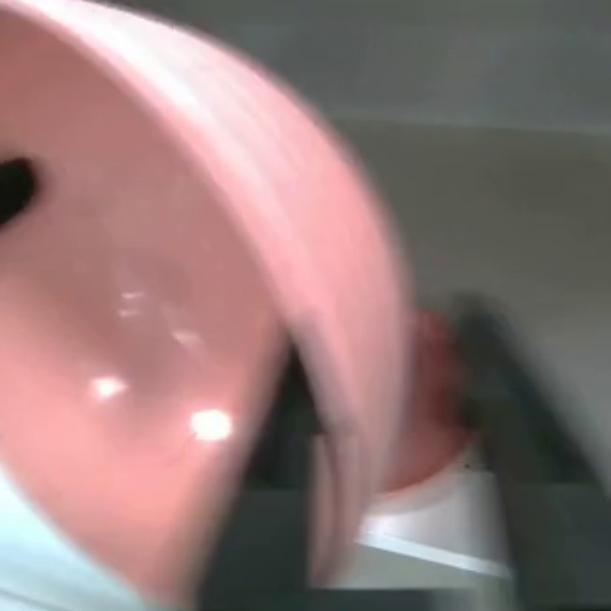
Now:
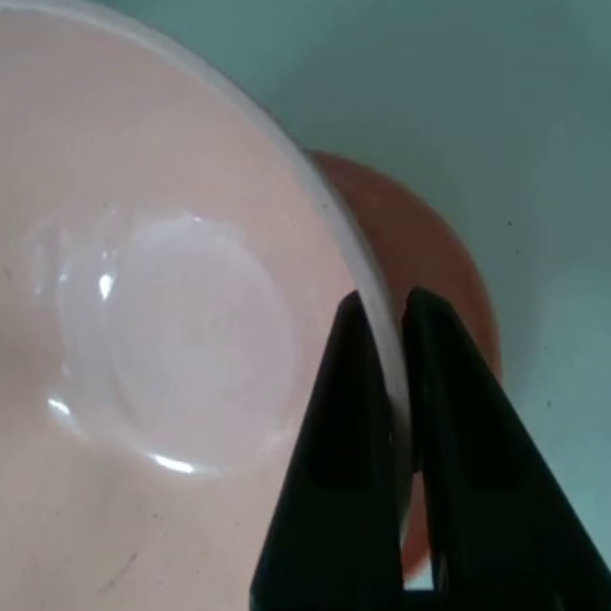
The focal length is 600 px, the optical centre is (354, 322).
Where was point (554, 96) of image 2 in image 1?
[528, 281]
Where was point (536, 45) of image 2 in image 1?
[521, 260]
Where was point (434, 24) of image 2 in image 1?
[475, 247]
